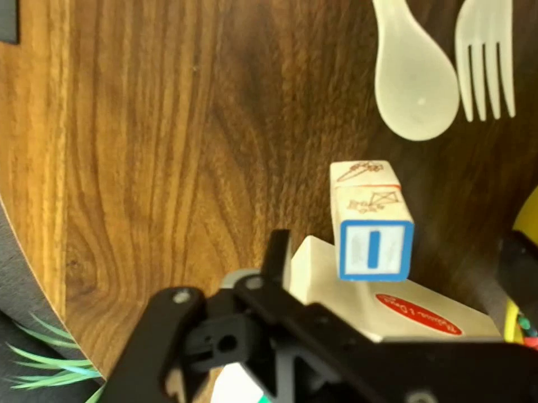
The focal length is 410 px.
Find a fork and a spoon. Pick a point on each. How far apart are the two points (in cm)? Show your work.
Fork: pixel (484, 24), depth: about 17.9 cm
Spoon: pixel (414, 81), depth: about 18.6 cm
Gap across the image: about 3.7 cm
Depth gap = 18.6 - 17.9 = 0.7 cm
Distance = sqrt(gap across the image^2 + depth gap^2) = sqrt(3.7^2 + 0.7^2) = 3.8 cm
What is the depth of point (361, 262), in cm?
16.5
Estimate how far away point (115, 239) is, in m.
0.226
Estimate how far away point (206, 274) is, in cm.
23.9
